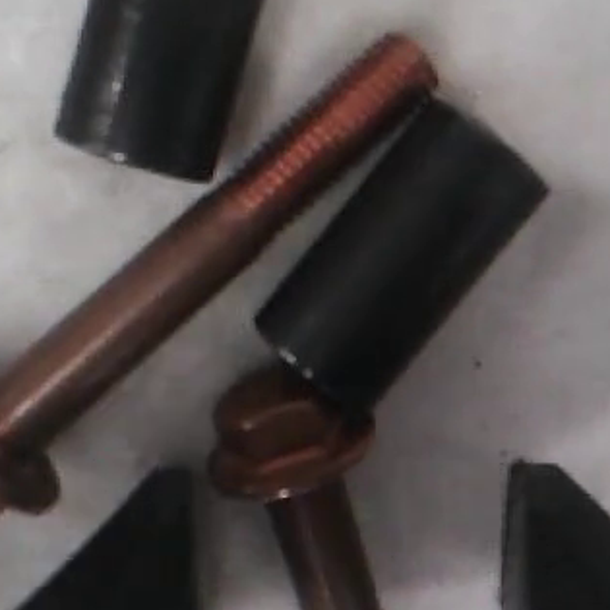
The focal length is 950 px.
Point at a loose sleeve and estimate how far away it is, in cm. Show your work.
Position in the image: (405, 260)
Edge pixels: (301, 374), (495, 137)
Span in the image = √((495 - 301)² + (374 - 137)²) = 306 px
Physical span ≈ 3.5 cm
Distance = focal length × physical span / span in the image = 950 × 3.5 / 306 = 10.9 cm
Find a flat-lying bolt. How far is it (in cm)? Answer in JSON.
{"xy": [337, 601], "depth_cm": 12.1}
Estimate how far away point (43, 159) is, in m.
0.12
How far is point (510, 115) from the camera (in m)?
0.12
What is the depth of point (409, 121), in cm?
11.5
